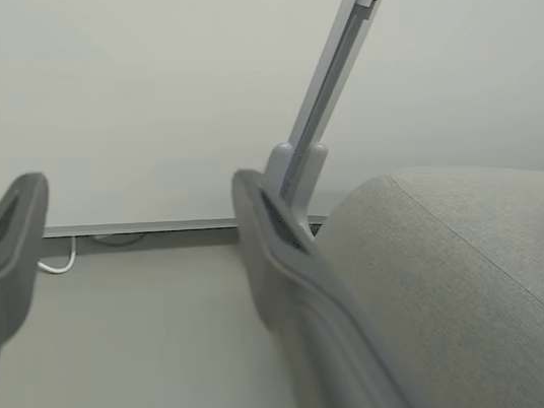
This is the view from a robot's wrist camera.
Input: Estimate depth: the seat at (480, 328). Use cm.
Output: 51.6cm.
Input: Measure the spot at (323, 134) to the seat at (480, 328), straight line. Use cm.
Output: 47.6cm.
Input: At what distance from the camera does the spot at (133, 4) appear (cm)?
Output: 59.6cm.
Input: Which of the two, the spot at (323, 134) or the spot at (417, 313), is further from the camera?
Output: The spot at (323, 134).
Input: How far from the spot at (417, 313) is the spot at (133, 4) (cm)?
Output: 48.5cm.
